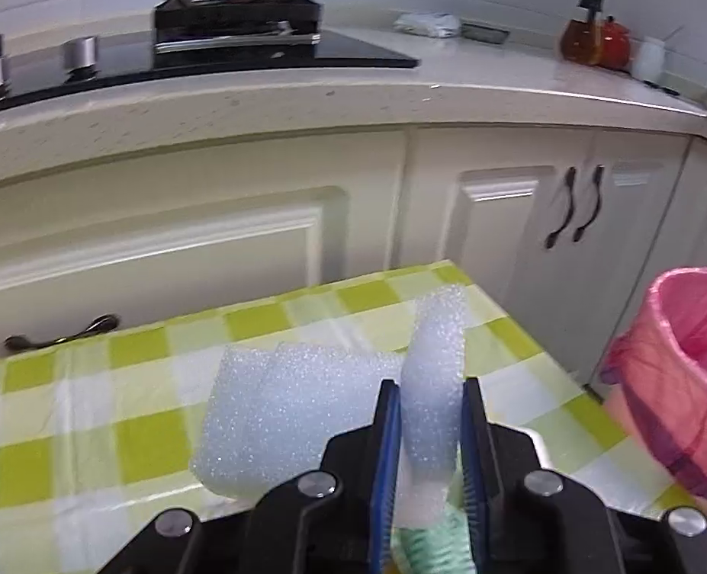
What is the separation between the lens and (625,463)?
30.4cm

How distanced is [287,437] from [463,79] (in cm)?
40.1

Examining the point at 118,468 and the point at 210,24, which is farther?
the point at 210,24

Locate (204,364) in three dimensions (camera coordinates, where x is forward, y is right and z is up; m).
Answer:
(0.376, -0.126, -0.064)

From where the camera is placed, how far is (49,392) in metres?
0.332

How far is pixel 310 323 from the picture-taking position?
42.6 cm

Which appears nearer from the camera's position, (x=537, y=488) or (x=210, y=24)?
(x=537, y=488)

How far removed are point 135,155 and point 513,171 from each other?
0.422 m

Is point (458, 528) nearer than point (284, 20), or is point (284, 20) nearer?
point (458, 528)

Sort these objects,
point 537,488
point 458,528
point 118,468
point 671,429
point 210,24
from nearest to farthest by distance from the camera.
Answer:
1. point 537,488
2. point 458,528
3. point 118,468
4. point 671,429
5. point 210,24

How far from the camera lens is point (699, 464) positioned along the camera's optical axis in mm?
292

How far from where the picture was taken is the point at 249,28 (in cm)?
51.1

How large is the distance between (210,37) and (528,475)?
0.568 meters

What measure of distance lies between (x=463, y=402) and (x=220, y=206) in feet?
1.123

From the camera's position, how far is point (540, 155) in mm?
539

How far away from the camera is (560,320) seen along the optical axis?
2.595ft

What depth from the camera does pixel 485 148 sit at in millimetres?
496

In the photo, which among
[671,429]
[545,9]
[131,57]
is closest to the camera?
[671,429]

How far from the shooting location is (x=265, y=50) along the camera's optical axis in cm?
45.9

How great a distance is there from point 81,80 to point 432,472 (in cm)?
40.2

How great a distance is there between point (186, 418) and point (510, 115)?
414 mm

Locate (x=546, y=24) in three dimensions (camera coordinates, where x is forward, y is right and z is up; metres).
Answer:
(1.053, 0.496, 0.717)

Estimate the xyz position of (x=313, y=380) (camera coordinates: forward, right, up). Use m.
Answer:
(0.143, -0.013, -0.029)
